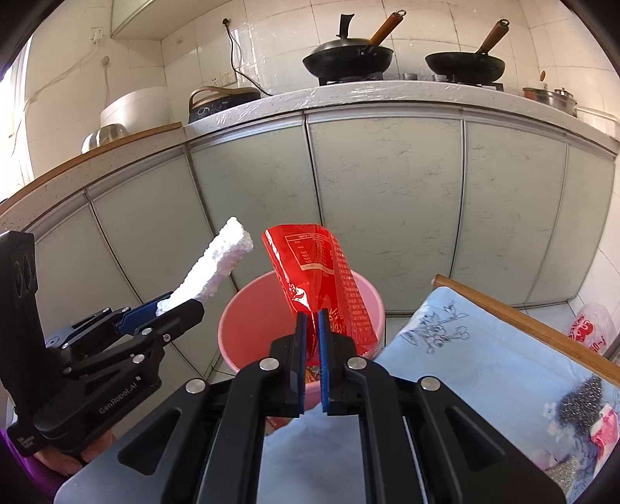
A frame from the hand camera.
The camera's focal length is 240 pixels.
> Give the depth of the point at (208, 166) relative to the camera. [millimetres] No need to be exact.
Its depth is about 640 millimetres.
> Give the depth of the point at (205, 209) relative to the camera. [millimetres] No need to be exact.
Its depth is about 727 millimetres.
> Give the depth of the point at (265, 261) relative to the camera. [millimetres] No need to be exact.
Its depth is about 803 millimetres.
